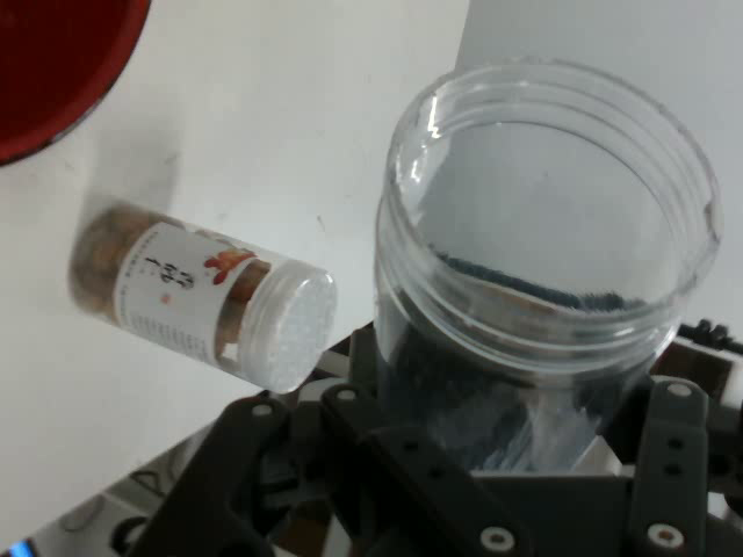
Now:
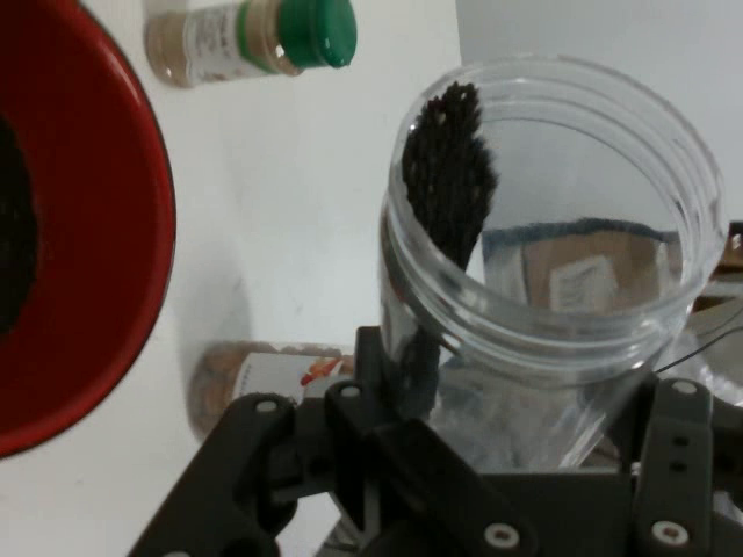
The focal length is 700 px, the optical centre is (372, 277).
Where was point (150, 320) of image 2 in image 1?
[76, 114]
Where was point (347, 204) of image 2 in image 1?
[304, 142]
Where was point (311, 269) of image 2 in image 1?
[247, 185]
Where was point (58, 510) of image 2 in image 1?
out of view
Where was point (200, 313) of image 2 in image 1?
[122, 166]
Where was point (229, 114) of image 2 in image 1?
out of view
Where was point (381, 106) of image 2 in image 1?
[369, 66]
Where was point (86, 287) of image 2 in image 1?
[21, 56]
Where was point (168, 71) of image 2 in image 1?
out of view
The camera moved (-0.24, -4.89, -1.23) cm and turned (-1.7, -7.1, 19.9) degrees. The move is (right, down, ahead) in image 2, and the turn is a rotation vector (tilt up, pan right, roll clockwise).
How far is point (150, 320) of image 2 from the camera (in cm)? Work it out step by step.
In image 1: (76, 114)
Lens distortion: small
With the camera's turn undone = (76, 114) rotated by (1.7, 7.1, -19.9) degrees = (132, 192)
Shift in y = 192 - 320 = -128 px
Pixels from centre = 192 - 277 = -85 px
Depth = (focal length * move down - pixels from centre * move ahead) / shift = (700 * (-4.89) - (-85) * (-1.23)) / (-128) = (-3423 - 104.55) / (-128) = -3527.55 / (-128) = 27.6 cm
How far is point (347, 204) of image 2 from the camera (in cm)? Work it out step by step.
In image 1: (304, 142)
Lens distortion: small
With the camera's turn undone = (304, 142) rotated by (1.7, 7.1, -19.9) degrees = (344, 138)
Shift in y = 138 - 204 = -66 px
Pixels from centre = 138 - 277 = -139 px
Depth = (focal length * move down - pixels from centre * move ahead) / shift = (700 * (-4.89) - (-139) * (-1.23)) / (-66) = (-3423 - 170.97) / (-66) = -3593.97 / (-66) = 54.5 cm
